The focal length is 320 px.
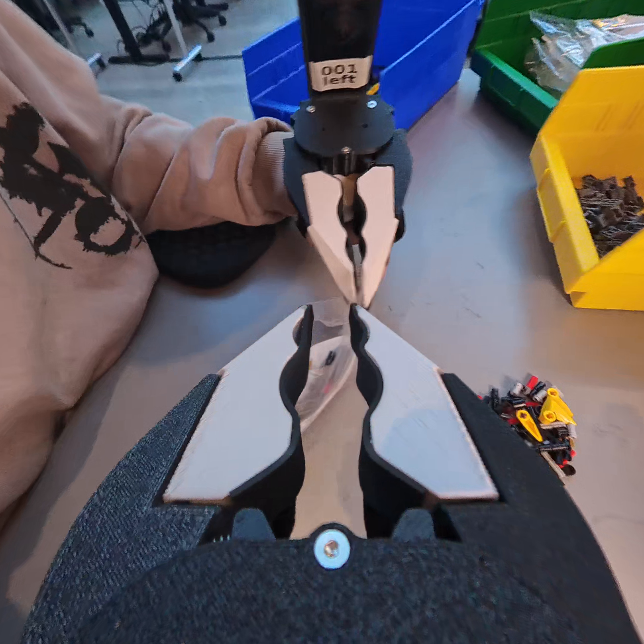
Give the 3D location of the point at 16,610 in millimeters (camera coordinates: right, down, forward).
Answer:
(-198, 189, 207)

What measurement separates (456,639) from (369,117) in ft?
0.902

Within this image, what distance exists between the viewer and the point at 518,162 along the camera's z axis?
40.2 cm

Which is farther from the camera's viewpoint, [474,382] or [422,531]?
[474,382]

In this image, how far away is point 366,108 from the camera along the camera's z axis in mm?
241

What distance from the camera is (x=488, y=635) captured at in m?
0.039

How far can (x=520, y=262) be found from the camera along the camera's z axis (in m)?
0.313

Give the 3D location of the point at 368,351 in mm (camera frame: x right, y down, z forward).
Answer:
(16, 10, 104)

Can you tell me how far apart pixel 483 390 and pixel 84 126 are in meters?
0.426

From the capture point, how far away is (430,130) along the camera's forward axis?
1.548 feet

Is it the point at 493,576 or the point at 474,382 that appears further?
the point at 474,382

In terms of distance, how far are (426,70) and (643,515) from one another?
1.665 ft

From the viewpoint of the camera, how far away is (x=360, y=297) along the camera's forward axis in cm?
21.3

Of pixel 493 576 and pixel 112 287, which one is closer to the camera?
pixel 493 576

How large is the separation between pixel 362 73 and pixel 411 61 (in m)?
0.215

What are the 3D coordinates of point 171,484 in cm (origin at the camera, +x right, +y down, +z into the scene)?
(-3.0, 3.3, 6.4)

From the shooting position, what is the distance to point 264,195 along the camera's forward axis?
33.4cm

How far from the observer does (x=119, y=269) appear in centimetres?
32.1

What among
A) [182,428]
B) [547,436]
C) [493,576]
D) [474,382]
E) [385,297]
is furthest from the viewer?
[385,297]

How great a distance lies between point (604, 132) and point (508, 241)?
0.473ft

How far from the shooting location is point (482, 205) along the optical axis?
36.7 centimetres

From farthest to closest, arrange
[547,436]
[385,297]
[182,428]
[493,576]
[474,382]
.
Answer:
1. [385,297]
2. [474,382]
3. [547,436]
4. [182,428]
5. [493,576]

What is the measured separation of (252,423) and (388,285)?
0.263 metres
